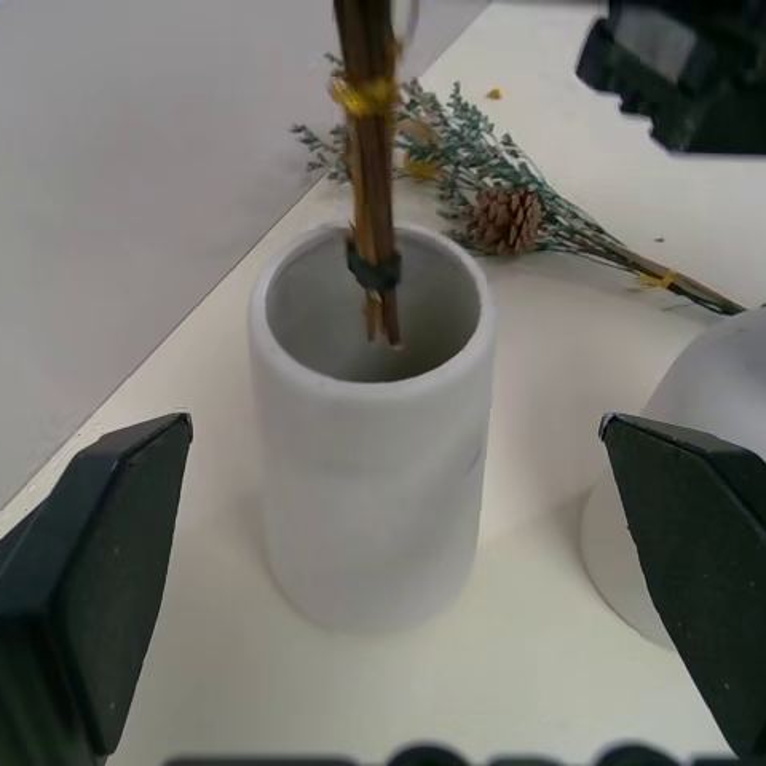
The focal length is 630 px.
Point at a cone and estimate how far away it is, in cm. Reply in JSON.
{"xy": [505, 222], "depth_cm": 33.0}
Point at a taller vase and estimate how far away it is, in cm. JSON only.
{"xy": [757, 383], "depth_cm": 15.4}
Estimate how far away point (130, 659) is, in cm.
7.5
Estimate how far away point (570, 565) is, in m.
0.245
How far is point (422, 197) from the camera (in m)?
0.368
